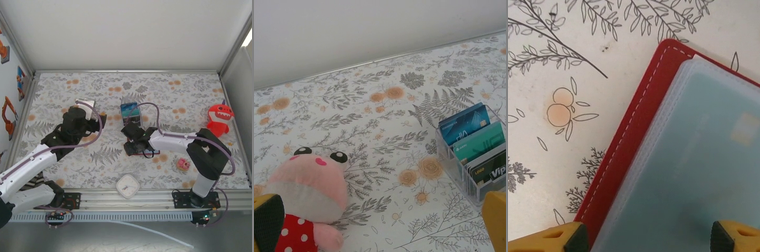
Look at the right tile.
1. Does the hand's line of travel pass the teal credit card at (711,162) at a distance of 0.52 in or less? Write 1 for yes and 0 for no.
0
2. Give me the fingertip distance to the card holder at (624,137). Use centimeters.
3.9 cm
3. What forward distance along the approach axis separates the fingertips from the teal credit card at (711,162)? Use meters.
0.015 m
